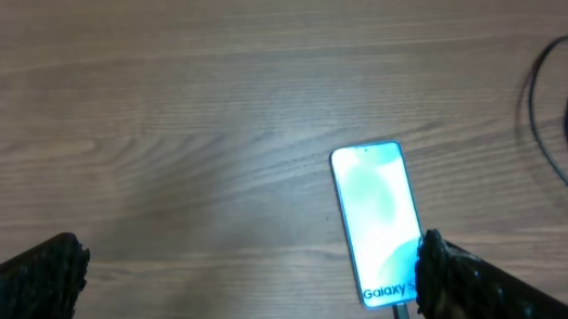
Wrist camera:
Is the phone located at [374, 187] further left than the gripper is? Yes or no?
No.
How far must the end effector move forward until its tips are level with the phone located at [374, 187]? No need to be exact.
9 inches.
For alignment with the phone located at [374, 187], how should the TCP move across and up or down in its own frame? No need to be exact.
Right: 5 inches / down: 6 inches.
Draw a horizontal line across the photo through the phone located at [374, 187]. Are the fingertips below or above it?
Below.
